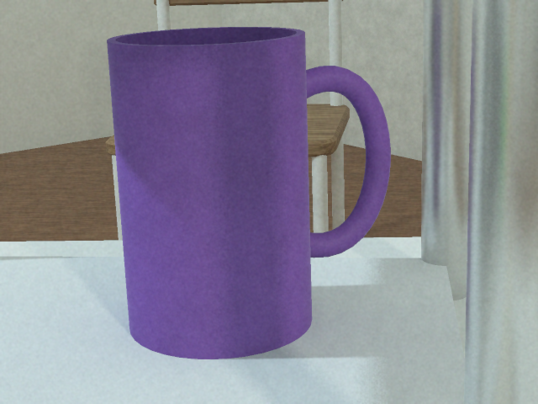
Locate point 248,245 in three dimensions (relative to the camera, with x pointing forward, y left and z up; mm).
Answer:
(328, 7, -15)

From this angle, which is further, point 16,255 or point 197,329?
point 16,255

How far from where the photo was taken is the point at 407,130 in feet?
11.79

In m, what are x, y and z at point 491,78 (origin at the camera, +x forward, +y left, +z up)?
(0.178, -0.042, 0.023)

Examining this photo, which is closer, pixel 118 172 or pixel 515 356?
pixel 515 356

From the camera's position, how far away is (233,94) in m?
0.31

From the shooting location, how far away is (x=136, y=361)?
0.34m

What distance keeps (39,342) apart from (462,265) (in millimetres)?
190

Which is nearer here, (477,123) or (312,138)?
(477,123)

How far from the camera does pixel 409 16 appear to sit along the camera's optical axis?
3.47 meters

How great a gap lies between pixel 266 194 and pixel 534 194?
15.6 cm

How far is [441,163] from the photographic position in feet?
1.35

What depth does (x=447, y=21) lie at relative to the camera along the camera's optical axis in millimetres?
396

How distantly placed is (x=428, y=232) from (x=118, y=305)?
142mm

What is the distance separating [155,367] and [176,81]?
0.331ft

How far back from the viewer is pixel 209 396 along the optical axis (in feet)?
1.01

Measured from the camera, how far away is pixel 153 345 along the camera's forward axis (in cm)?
34.4
